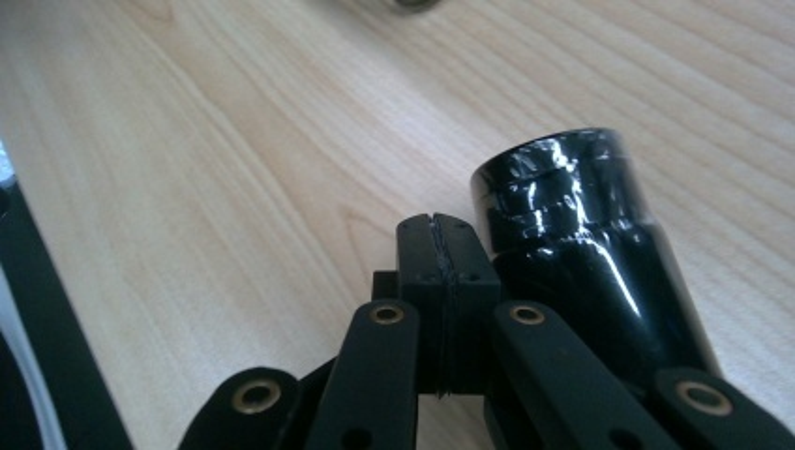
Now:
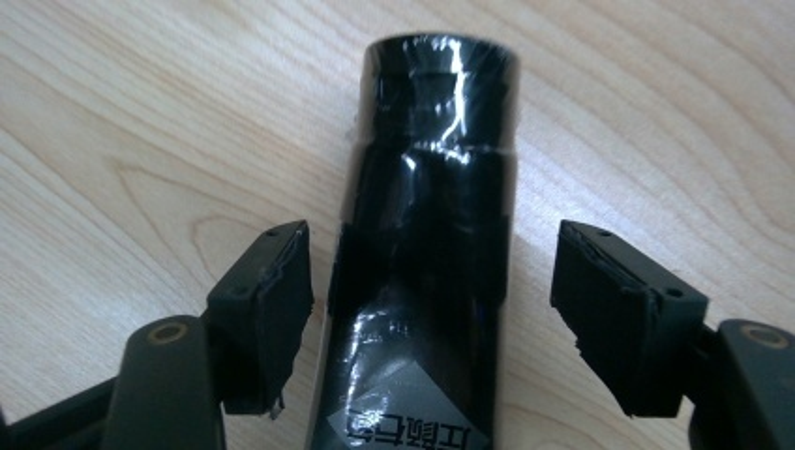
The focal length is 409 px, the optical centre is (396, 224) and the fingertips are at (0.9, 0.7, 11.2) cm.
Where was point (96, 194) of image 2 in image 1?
[324, 234]
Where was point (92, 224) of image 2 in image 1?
[314, 259]
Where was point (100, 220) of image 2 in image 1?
[321, 257]
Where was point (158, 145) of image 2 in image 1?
[385, 202]
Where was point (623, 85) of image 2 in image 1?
out of view
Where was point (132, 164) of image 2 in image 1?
[360, 214]
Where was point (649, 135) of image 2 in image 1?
out of view
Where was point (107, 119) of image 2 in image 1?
[350, 175]
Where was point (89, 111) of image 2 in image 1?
[337, 167]
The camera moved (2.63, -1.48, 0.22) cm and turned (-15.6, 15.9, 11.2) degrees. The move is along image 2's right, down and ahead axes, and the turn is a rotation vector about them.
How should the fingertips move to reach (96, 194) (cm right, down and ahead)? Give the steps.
Match in image 1: (324, 234)
Lens distortion: small
Corrected for the turn = (324, 234) rotated by (15.6, -15.9, -11.2) degrees = (186, 144)
Parallax in x = 186 - 96 = 90 px
Pixels from centre = 186 - 396 = -210 px
Depth = (focal length * move right - pixels from centre * move ahead) / parallax = (409 * 2.63 - (-210) * 0.22) / 90 = (1075.67 - (-46.2)) / 90 = 1121.87 / 90 = 12.5 cm
Right of the camera: about -9.3 cm
Down from the camera: about -0.9 cm
From the fingertips = (right, down, depth) - fingertips = (-9.3, -0.9, 12.5) - (0.9, 0.7, 11.2) = (-10.2, -1.6, 1.3) cm
If I closed now, would that point be between the fingertips? no
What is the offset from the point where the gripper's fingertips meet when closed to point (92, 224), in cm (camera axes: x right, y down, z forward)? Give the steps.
Match in image 1: (314, 259)
Lens distortion: small
Corrected for the turn = (314, 259) rotated by (15.6, -15.9, -11.2) degrees = (182, 174)
Parallax in x = 182 - 92 = 90 px
Pixels from centre = 182 - 396 = -214 px
Depth = (focal length * move right - pixels from centre * move ahead) / parallax = (409 * 2.63 - (-214) * 0.22) / 90 = (1075.67 - (-47.08)) / 90 = 1122.75 / 90 = 12.5 cm
Right of the camera = (x - centre x) * depth / focal length = (92 - 396) * 12.5 / 409 = -9.3 cm
Down from the camera = (y - centre y) * depth / focal length = (224 - 224) * 12.5 / 409 = 0.0 cm
From the fingertips = (right, down, depth) - fingertips = (-9.3, 0.0, 12.5) - (0.9, 0.7, 11.2) = (-10.2, -0.7, 1.3) cm
If I closed now, would that point be between the fingertips? no
